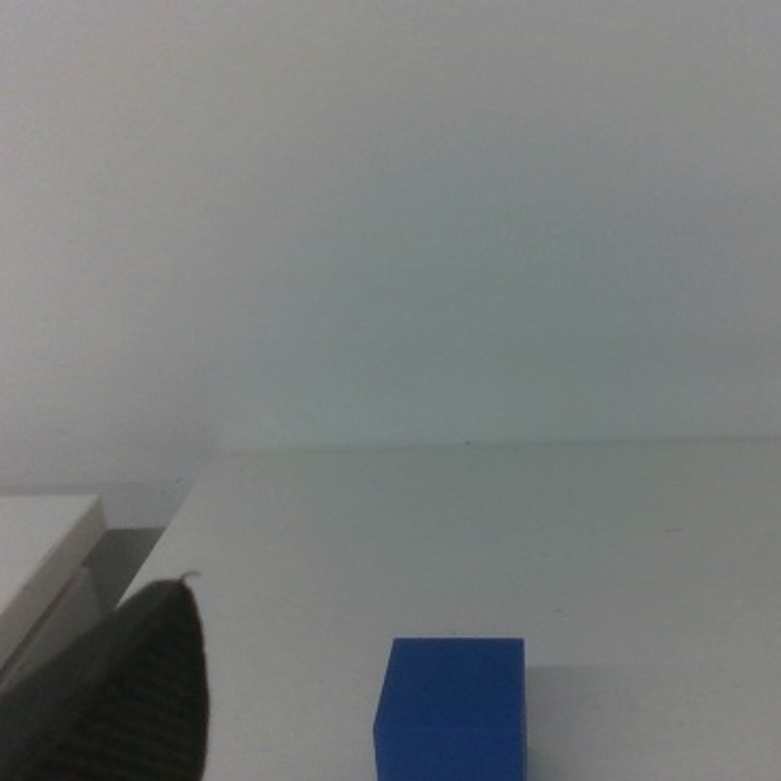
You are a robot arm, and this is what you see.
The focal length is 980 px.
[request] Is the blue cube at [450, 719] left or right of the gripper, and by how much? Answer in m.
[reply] left by 0.012 metres
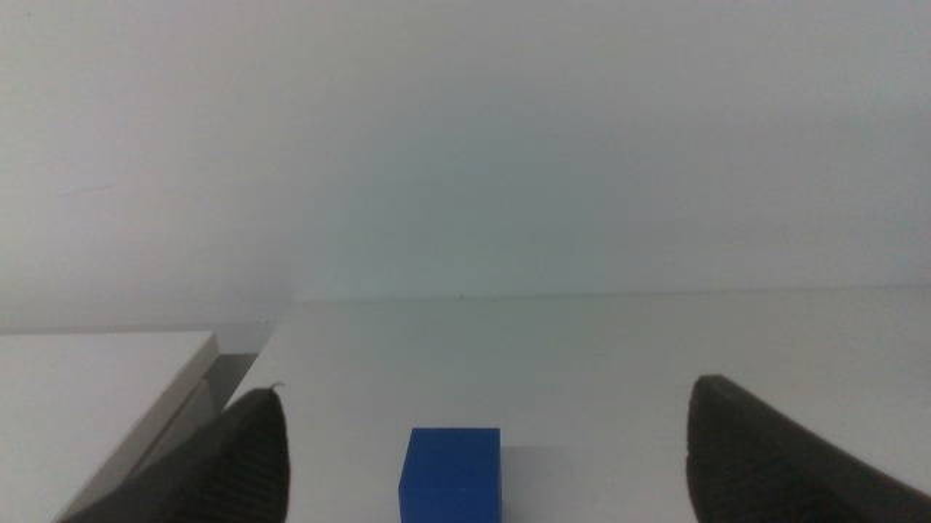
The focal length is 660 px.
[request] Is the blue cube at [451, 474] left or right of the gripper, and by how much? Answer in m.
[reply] left by 0.012 metres
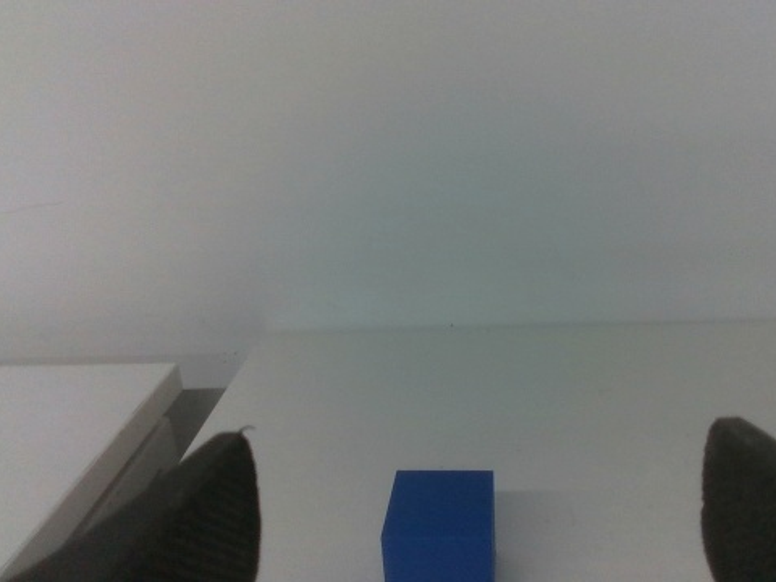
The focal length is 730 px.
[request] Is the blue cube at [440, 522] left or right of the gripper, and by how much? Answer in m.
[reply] left by 0.012 metres
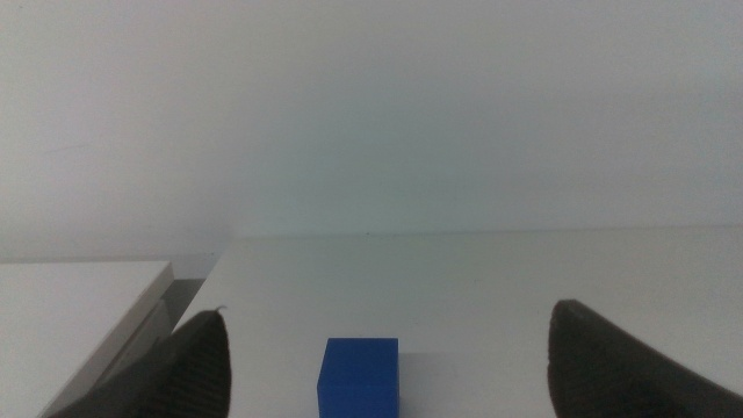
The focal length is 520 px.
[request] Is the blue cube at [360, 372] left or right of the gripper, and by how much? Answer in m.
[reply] left by 0.012 metres
